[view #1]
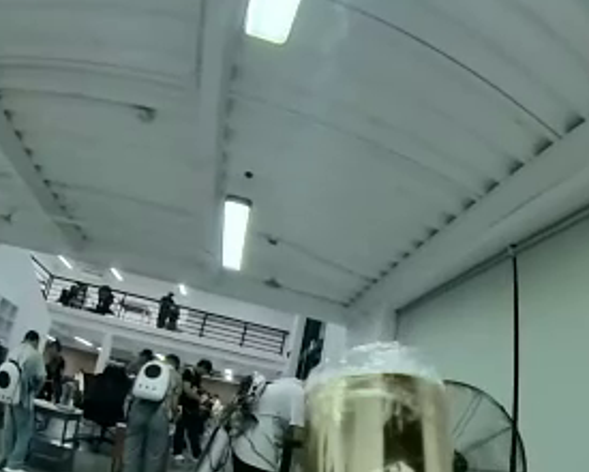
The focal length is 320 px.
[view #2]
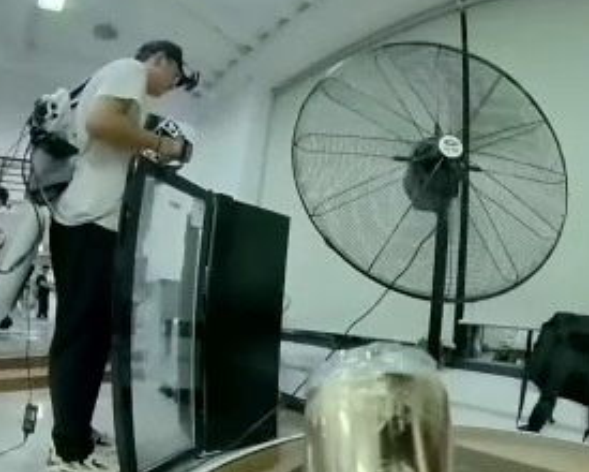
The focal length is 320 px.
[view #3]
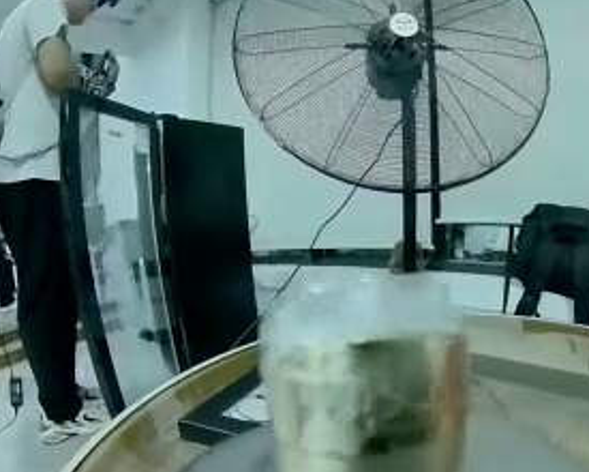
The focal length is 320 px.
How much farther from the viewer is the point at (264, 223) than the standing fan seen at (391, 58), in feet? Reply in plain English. The distance from the camera to the point at (264, 223) exceeds that to the standing fan seen at (391, 58) by 4.9 ft.
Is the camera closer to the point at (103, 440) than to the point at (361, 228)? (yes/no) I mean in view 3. Yes.
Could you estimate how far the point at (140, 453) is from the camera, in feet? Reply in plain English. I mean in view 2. The distance between the lens and the point at (140, 453) is 2.9 ft.
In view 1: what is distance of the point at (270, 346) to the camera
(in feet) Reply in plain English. The range from the camera to the point at (270, 346) is 18.5 ft.
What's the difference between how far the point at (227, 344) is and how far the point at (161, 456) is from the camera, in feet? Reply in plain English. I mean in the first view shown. The depth gap between the point at (161, 456) and the farther point at (227, 344) is 8.8 ft.
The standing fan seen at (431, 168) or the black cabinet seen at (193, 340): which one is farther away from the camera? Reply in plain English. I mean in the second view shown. Of the standing fan seen at (431, 168) and the black cabinet seen at (193, 340), the one with the larger depth is the black cabinet.
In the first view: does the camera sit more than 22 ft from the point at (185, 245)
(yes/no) No.
